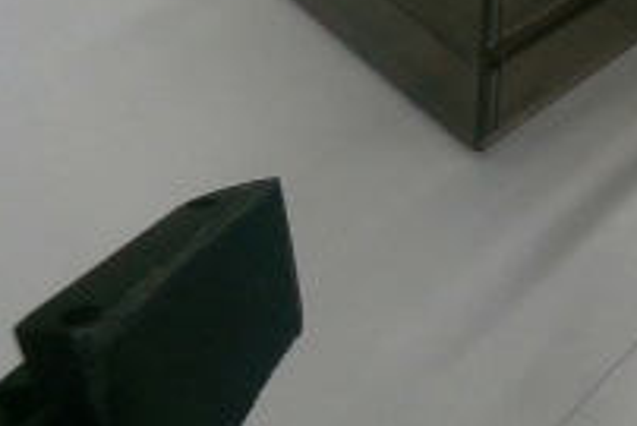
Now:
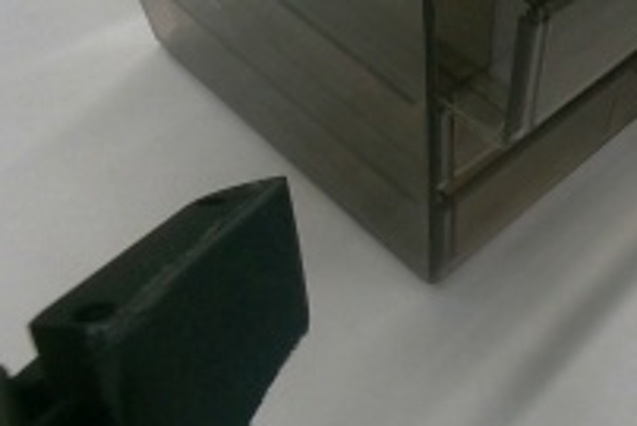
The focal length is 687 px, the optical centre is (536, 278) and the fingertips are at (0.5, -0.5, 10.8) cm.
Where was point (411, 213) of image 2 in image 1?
[461, 79]
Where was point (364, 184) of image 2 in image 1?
[417, 62]
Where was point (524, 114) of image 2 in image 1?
out of view
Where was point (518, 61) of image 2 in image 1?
out of view
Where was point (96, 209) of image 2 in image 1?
[165, 91]
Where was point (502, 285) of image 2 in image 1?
[540, 158]
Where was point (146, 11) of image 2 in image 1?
out of view
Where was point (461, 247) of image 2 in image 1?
[504, 120]
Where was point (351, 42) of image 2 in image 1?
out of view
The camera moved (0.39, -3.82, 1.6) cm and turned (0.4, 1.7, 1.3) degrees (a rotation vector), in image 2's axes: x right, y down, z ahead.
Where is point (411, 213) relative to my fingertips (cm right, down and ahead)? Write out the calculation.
Match in image 1: (461, 79)
Lens distortion: small
With the camera's turn undone = (461, 79) rotated by (-0.4, -1.7, -1.3) degrees = (436, 85)
Shift in y = 85 - 213 = -128 px
Pixels from centre = 85 - 278 = -193 px
Depth = (focal length * move down - pixels from centre * move ahead) / shift = (687 * (-3.82) - (-193) * 1.6) / (-128) = (-2624.34 - (-308.8)) / (-128) = -2315.54 / (-128) = 18.1 cm
Right of the camera = (x - centre x) * depth / focal length = (411 - 536) * 18.1 / 687 = -3.3 cm
Down from the camera = (y - centre y) * depth / focal length = (213 - 278) * 18.1 / 687 = -1.7 cm
Offset = (right, down, depth) - fingertips = (-3.3, -1.7, 18.1) - (0.5, -0.5, 10.8) = (-3.8, -1.2, 7.3) cm
Between the fingers? no
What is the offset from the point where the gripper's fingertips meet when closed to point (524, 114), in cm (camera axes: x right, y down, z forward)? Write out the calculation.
Match in image 1: out of view, so can't triangulate
Depth ~ 13.5 cm
Right of the camera = (x - centre x) * depth / focal length = (524 - 536) * 13.5 / 687 = -0.2 cm
Down from the camera = (y - centre y) * depth / focal length = (114 - 278) * 13.5 / 687 = -3.2 cm
Offset = (right, down, depth) - fingertips = (-0.2, -3.2, 13.5) - (0.5, -0.5, 10.8) = (-0.7, -2.7, 2.7) cm
Between the fingers? no
